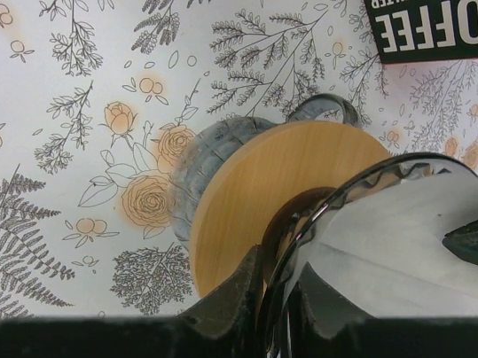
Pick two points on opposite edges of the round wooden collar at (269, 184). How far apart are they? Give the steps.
Actual span ≈ 10.9 cm
Opposite edges: (189, 246), (349, 125)
Span in pixels = √((349 − 189)² + (246 − 125)²) = 201 px
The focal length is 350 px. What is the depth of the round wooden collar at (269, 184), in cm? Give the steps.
Distance = focal length × actual span ÷ span in pixels = 350 × 10.9 ÷ 201 = 19.0 cm
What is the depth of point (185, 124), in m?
0.230
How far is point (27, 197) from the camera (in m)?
0.203
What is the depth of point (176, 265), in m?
0.261
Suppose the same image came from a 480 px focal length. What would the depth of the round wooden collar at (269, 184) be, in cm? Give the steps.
Distance = focal length × actual span ÷ span in pixels = 480 × 10.9 ÷ 201 = 26.0 cm
